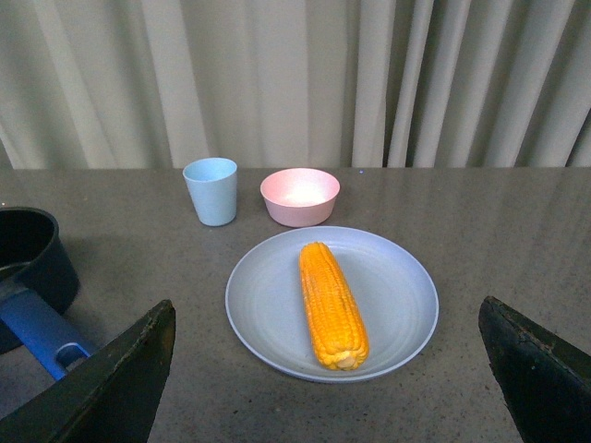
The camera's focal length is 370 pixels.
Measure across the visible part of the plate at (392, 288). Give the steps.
True span ~ 21.5 cm
Edge pixels: (225, 304), (438, 304)
Span in pixels = 438 - 225 = 213 px
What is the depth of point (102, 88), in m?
0.627
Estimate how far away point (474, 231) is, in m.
0.528
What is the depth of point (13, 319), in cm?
29.1
